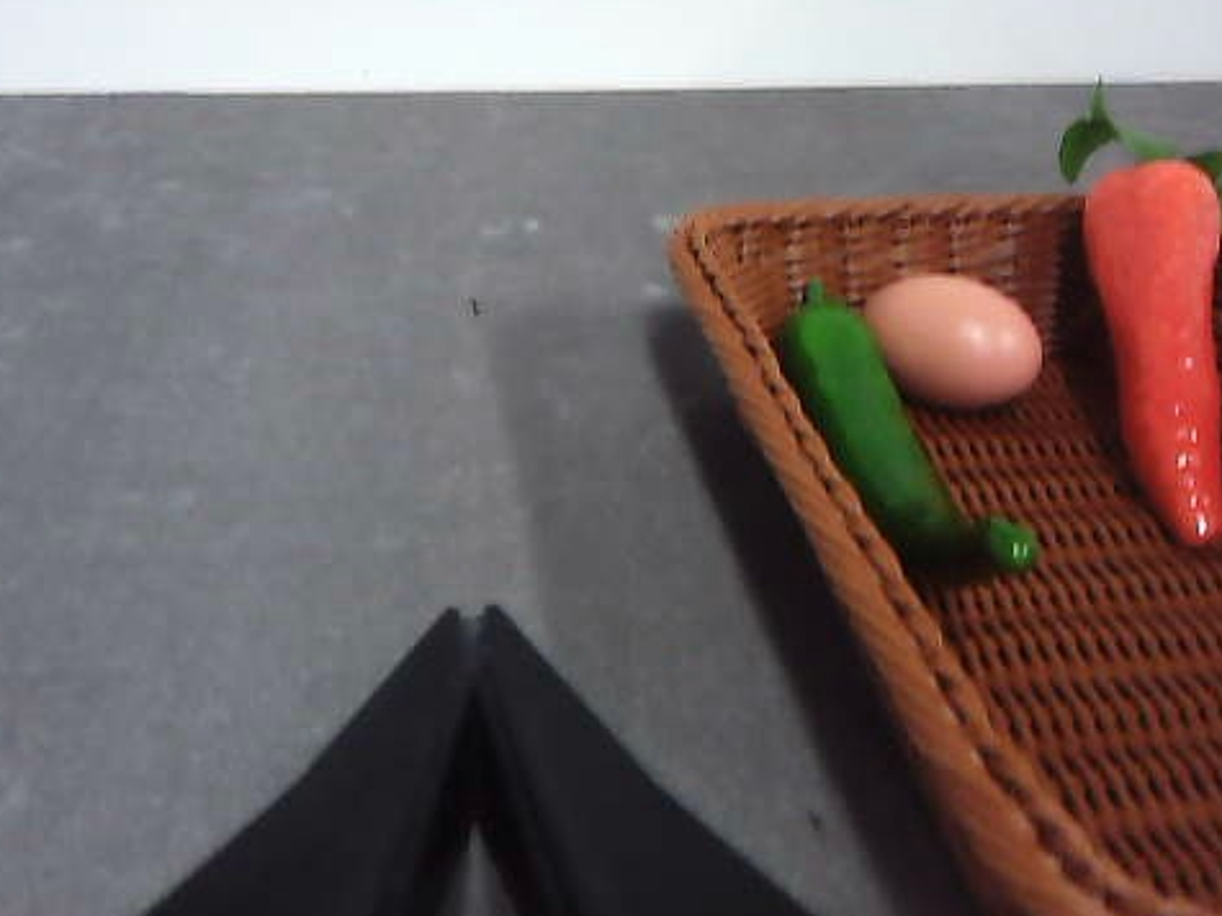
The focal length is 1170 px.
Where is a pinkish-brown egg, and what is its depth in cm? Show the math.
Position in the image: (958, 340)
Endpoints: (953, 276), (953, 405)
Size in the image = 405 - 276 = 129 px
True size ≈ 4.3 cm
Depth = focal length × true size / size in the image = 1170 × 4.3 / 129 = 39.0 cm
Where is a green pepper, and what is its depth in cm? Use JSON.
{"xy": [881, 430], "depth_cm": 34.7}
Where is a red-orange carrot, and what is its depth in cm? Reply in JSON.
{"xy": [1164, 340], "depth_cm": 36.1}
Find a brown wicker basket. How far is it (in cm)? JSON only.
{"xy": [1074, 773], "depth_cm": 27.3}
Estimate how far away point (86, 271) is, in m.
0.52
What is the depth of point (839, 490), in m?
0.28
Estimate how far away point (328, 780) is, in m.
0.09
